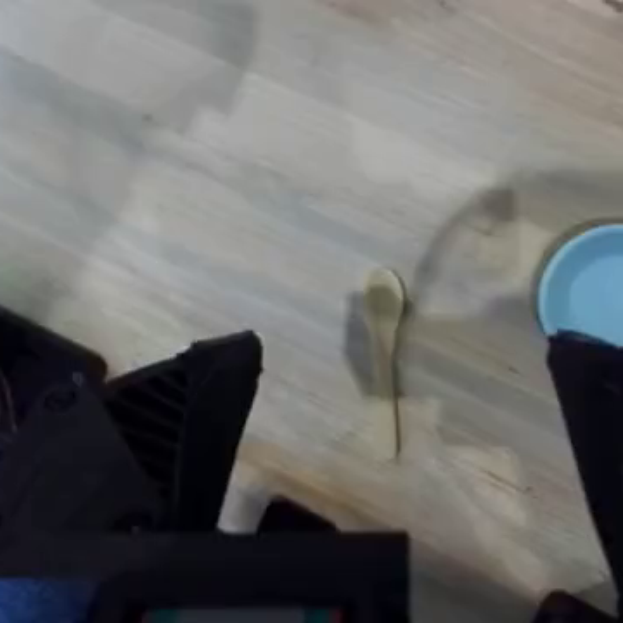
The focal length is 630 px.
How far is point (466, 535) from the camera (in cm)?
37.1
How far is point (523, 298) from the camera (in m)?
0.341
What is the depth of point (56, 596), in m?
0.098
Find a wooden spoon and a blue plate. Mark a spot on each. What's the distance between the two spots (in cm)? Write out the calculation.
Wooden spoon: pixel (385, 293), depth ≈ 35.1 cm
Blue plate: pixel (620, 288), depth ≈ 32.5 cm
Difference across the image ≈ 12.1 cm
Depth difference = 35.1 − 32.5 = 2.6 cm
Distance = √(difference across the image² + depth difference²) = √(12.1² + 2.6²) = 12.4 cm
